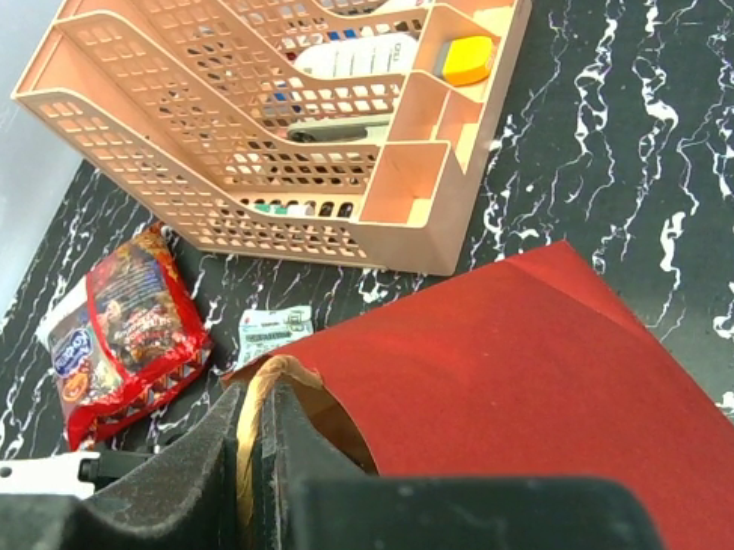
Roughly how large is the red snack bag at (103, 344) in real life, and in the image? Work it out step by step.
Real size: about 17.6 cm
Edge pixels: (55, 367), (192, 304)
Size in pixels = sqrt((192 - 55)^2 + (367 - 304)^2) = 151 px
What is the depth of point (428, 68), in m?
0.574
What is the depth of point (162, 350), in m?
0.626
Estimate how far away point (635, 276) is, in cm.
46.3
